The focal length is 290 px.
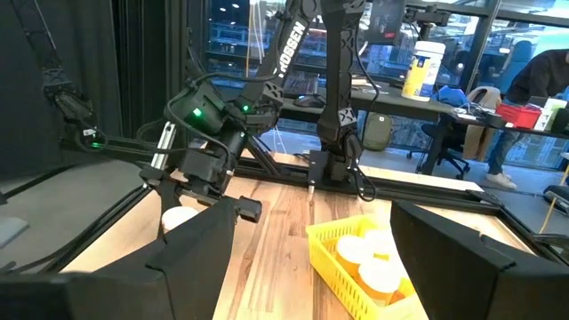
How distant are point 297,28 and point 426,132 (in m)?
2.903

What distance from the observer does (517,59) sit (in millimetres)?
3037

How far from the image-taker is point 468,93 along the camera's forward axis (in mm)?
3197

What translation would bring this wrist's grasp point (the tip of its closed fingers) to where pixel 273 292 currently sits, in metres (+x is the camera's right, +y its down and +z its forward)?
(-0.032, 0.150, 0.254)

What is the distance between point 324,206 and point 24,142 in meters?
2.175

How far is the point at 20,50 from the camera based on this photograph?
165.8cm

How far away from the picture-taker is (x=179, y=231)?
0.255 feet

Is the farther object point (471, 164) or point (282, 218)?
point (471, 164)

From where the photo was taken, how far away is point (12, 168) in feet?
5.958

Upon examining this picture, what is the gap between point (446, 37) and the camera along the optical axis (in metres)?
3.113

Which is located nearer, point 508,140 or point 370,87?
point 370,87

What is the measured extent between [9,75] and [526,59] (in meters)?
4.406

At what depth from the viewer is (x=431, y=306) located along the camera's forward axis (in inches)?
3.19

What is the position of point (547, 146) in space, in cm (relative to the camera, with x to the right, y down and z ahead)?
(294.0, -16.2, 325.7)

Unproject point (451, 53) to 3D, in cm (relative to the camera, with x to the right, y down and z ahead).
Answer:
(178.1, -118.2, 316.0)

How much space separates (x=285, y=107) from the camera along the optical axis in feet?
3.732

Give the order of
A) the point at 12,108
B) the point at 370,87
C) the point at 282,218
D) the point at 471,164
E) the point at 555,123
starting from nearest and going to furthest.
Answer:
the point at 282,218
the point at 370,87
the point at 12,108
the point at 555,123
the point at 471,164

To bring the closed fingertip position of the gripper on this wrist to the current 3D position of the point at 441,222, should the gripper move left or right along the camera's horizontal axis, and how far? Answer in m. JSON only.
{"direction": "right", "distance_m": 0.033}

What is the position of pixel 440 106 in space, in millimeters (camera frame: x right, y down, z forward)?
(584, -211, 1114)

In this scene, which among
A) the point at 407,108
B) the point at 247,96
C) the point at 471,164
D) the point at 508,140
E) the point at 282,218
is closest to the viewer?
the point at 247,96

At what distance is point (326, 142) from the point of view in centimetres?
61.8

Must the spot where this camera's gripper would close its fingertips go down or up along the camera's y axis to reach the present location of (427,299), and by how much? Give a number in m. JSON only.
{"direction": "down", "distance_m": 0.022}

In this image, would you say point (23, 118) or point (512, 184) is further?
point (512, 184)

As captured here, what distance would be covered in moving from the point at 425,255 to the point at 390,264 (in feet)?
0.921

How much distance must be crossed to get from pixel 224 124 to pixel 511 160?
13.163ft

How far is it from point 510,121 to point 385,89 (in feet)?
4.820

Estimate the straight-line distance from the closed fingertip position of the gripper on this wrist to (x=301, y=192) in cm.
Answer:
51.2
